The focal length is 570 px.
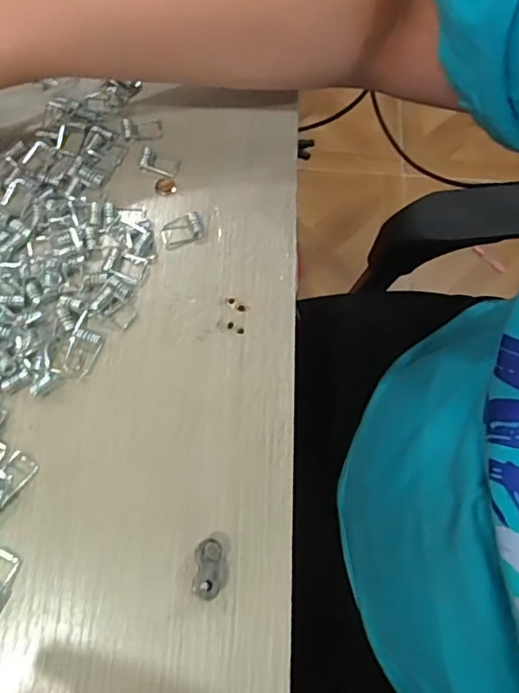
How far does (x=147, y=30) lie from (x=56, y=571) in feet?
0.817

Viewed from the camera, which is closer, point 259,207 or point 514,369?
point 514,369

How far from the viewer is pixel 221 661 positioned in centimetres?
25.2

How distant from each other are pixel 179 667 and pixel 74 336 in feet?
0.506

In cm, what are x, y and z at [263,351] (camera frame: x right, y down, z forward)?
(0.1, 0.1, 29.2)

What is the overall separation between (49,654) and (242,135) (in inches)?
10.90

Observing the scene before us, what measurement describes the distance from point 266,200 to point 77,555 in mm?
202

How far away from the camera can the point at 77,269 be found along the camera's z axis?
29.2 centimetres

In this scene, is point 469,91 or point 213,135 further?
point 213,135

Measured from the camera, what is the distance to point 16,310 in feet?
0.935

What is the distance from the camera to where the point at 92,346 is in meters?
0.285

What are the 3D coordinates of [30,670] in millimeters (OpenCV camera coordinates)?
(-95, 132, 246)

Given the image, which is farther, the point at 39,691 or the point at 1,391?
the point at 1,391

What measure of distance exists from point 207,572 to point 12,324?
149mm

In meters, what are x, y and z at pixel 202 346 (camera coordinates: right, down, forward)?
(-0.029, -0.001, 0.290)

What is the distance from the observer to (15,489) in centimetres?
26.4

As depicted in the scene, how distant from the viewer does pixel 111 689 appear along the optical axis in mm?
247

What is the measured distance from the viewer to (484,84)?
25.4 cm

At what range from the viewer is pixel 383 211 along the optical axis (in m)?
1.138

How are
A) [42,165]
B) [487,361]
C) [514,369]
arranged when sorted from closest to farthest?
[514,369]
[42,165]
[487,361]

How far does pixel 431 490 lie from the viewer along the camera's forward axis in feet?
1.126

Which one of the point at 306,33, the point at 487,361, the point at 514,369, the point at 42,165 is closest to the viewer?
the point at 514,369

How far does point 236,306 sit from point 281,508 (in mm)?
101
